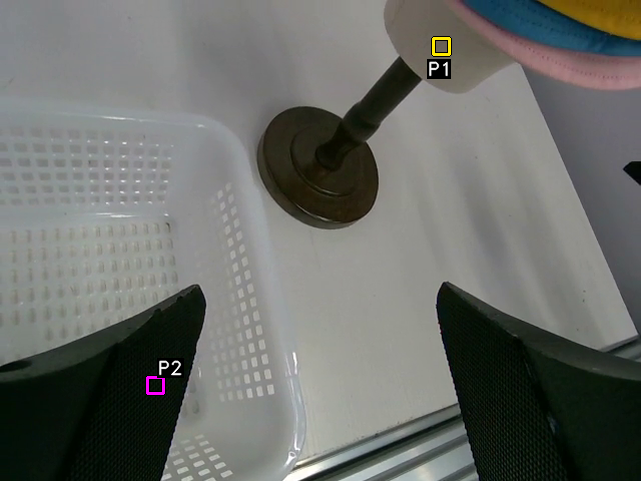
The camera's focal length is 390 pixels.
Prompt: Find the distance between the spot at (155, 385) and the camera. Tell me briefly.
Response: The depth is 10.4 cm.

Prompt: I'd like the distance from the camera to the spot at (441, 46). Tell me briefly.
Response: Estimated at 24.0 cm.

